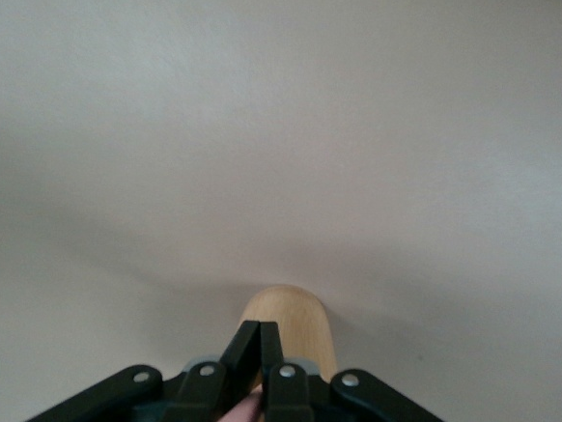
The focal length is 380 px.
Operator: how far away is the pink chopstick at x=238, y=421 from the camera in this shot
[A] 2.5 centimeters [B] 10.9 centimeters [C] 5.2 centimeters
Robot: B
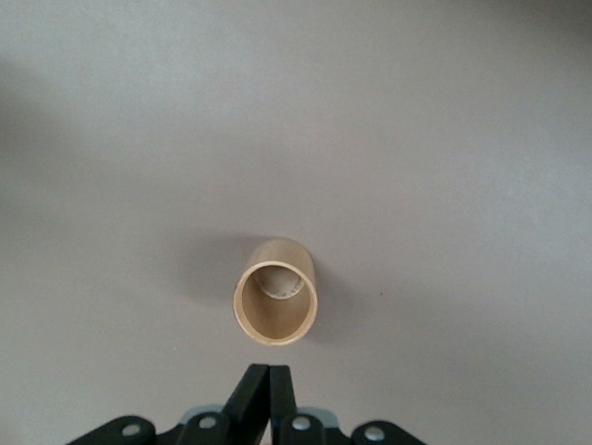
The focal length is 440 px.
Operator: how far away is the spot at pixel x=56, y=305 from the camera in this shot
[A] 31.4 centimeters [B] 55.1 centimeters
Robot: B
